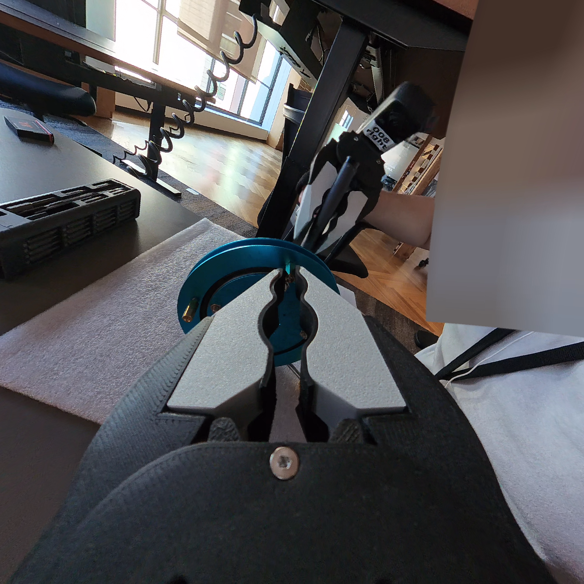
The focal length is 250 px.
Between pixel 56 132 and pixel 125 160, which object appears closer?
pixel 56 132

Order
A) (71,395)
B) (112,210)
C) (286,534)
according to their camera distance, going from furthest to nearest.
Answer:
(112,210) → (71,395) → (286,534)

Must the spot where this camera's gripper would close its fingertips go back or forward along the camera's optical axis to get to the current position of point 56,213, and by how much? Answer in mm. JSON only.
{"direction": "forward", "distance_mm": 60}

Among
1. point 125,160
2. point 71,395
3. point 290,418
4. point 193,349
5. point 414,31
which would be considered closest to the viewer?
point 193,349

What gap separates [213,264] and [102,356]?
0.360 ft

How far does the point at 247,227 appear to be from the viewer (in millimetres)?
2133

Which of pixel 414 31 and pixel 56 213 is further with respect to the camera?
pixel 414 31

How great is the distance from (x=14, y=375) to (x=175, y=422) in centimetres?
16.4

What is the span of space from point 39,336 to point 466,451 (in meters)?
0.242

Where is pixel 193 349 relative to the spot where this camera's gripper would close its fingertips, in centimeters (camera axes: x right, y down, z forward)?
(-3.2, 3.3, -7.1)

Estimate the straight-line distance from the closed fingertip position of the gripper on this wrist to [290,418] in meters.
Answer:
0.125

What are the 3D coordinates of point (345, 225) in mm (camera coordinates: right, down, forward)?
(64, -79, 294)

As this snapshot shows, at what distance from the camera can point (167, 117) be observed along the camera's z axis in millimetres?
3851

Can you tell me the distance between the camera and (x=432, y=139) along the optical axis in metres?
4.100

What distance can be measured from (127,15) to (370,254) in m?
4.037

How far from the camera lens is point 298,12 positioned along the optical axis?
2.063 feet

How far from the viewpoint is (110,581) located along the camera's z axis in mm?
37

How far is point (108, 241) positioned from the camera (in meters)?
0.272

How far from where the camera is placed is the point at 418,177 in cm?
413.7

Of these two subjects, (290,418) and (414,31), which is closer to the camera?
(290,418)

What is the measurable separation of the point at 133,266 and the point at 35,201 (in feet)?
0.297

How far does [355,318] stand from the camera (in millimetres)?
94

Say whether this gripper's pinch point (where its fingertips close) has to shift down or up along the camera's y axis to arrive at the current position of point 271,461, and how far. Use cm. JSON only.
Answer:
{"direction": "down", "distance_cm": 5.0}

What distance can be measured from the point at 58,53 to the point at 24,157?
1101mm

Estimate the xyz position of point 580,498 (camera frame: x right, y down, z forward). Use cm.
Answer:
(20.7, 14.7, 17.5)

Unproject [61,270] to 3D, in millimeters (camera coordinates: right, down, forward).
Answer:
(-206, -19, 218)

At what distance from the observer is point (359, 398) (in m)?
0.066
